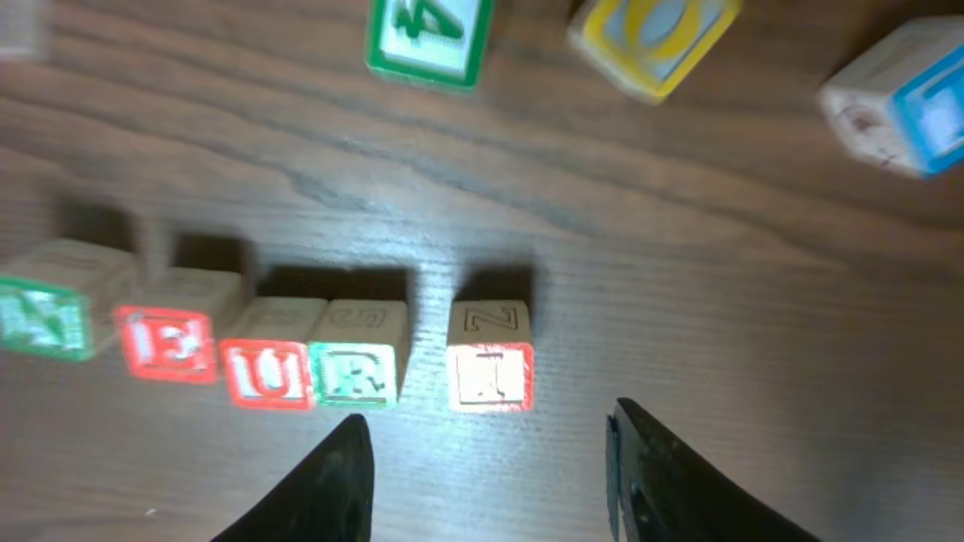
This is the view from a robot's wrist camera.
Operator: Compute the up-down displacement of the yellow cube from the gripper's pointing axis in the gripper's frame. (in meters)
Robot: 0.073 up
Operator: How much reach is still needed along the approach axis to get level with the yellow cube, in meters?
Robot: 0.067
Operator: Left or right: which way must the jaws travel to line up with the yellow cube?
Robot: right
